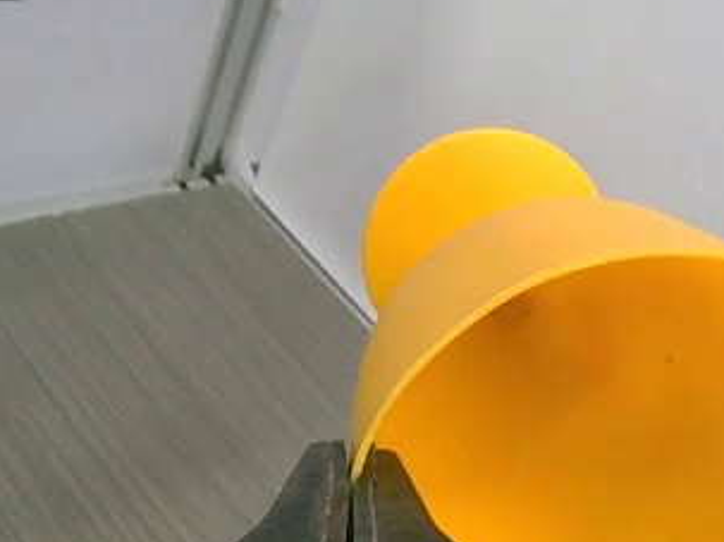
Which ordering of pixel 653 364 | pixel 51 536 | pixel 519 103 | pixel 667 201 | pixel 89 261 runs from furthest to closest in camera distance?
1. pixel 89 261
2. pixel 519 103
3. pixel 667 201
4. pixel 51 536
5. pixel 653 364

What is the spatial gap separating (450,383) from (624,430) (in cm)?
3.6

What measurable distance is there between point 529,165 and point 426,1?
40.3cm

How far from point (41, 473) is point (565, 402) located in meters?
0.395

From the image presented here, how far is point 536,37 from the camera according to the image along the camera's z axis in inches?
23.06

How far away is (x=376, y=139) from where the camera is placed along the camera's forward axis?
0.695 metres

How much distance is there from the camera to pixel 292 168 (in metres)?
0.766

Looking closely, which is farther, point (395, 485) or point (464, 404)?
point (464, 404)

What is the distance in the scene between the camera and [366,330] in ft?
2.303

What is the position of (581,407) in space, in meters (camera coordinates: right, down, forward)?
(0.046, 0.028, 0.193)

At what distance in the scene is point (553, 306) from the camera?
0.201m

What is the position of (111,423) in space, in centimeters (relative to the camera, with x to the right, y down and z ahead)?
(-14.9, 9.1, 55.4)

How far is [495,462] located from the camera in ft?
0.622

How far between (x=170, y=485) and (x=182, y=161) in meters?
0.357

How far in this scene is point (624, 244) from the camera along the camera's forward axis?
123 mm

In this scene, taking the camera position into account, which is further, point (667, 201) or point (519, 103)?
point (519, 103)

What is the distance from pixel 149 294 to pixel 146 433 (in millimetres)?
123

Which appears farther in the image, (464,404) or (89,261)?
(89,261)

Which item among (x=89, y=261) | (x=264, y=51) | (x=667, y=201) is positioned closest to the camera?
(x=667, y=201)

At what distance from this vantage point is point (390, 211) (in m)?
0.269

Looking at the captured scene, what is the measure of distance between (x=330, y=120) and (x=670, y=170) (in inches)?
10.87

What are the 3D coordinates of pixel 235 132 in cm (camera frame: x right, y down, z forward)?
(-10.6, -11.5, 80.2)

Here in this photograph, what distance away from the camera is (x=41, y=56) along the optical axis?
2.163 feet
